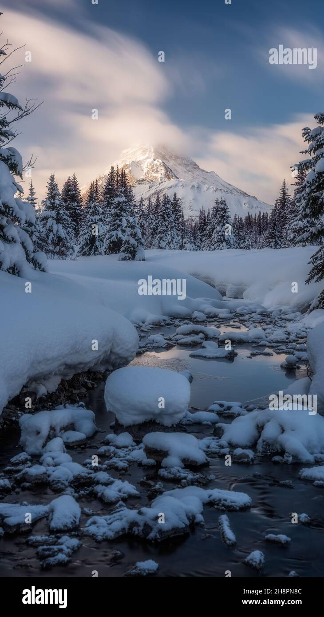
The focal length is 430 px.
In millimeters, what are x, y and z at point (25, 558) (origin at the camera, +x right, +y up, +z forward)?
(-1461, -2686, 4652)

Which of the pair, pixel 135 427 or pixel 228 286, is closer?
pixel 135 427

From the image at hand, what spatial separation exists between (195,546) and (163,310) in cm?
2140

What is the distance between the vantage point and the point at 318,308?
2195 cm

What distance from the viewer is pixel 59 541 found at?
4938 mm

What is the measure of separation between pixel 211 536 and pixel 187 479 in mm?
1400

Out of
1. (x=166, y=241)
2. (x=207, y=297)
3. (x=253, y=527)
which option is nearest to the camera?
(x=253, y=527)

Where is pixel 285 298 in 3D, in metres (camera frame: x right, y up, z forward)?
(8.09, 0.62, 28.34)

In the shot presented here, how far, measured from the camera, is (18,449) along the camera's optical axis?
24.0 feet

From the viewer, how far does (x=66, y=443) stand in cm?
764

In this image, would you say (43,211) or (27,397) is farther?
(43,211)

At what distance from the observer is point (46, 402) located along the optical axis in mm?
9406

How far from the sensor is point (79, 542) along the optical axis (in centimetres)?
493

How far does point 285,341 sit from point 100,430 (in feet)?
38.4

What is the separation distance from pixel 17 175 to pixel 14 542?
8.82 metres

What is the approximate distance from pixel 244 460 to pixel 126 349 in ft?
18.3

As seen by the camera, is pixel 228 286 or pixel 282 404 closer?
pixel 282 404

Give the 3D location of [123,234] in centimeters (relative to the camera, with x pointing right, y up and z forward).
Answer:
(-348, 666, 3881)

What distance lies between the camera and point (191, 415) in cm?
912

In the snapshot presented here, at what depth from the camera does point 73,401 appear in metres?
10.0

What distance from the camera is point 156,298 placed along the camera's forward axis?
26.2 m

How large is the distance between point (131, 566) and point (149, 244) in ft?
222

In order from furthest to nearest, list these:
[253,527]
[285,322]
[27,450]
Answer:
[285,322] > [27,450] > [253,527]
